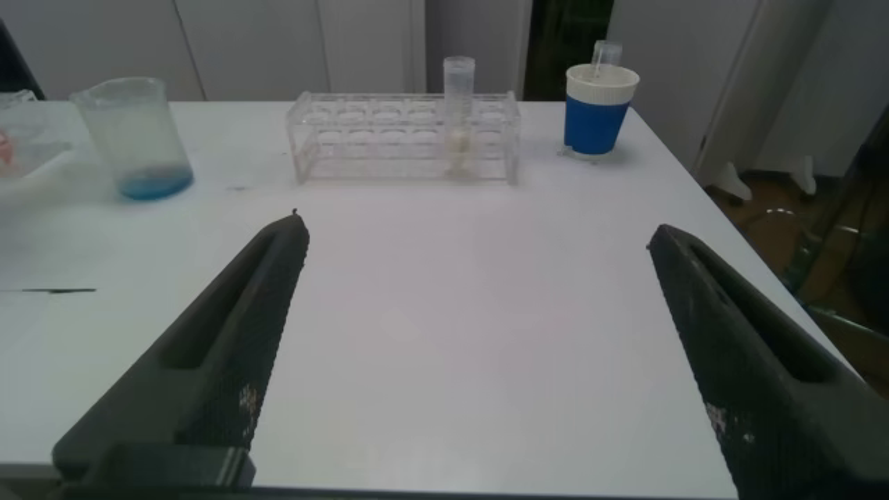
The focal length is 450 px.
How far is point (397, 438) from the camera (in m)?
0.262
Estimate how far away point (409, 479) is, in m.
0.243
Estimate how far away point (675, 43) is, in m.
1.413
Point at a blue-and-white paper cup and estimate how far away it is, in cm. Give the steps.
Position in the image: (600, 96)
Opposite edges: (599, 155), (603, 65)
Size in pixels = sqrt((603 - 599)^2 + (155 - 65)^2) = 90 px
Real size: about 9.9 cm
Depth = focal length * real size / size in pixels = 450 * 9.9 / 90 = 49.5 cm
